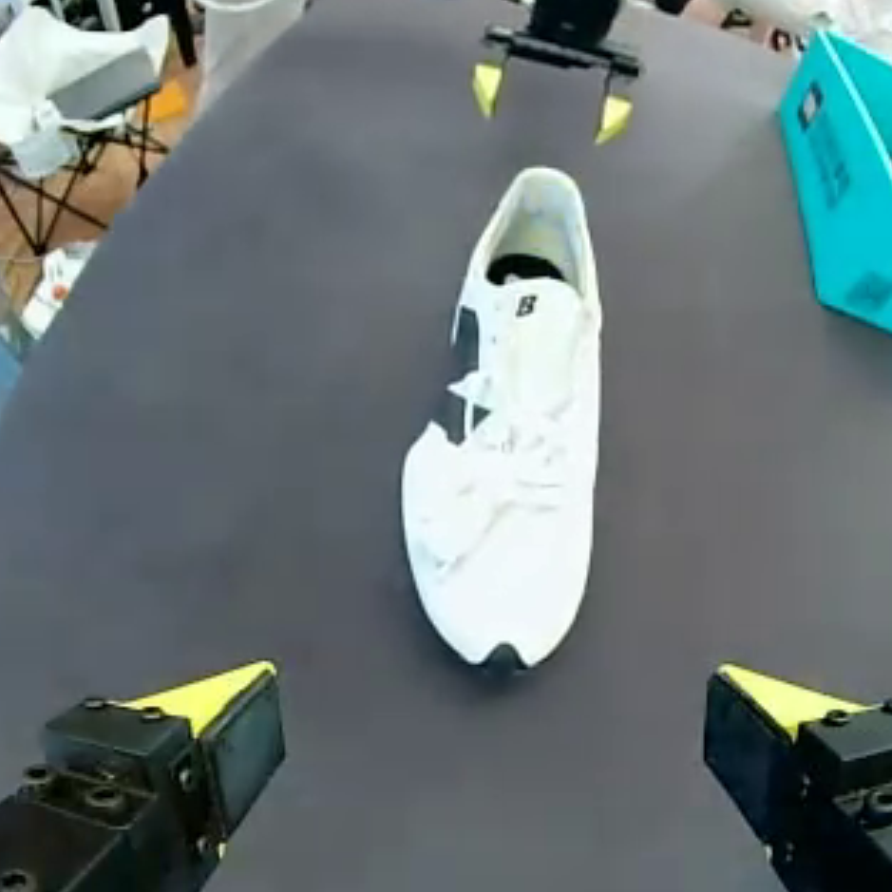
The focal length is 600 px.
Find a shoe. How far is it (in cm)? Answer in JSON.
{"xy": [497, 483], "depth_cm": 29.6}
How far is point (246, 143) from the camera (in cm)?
49.1
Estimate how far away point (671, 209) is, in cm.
50.5
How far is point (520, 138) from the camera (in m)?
0.524
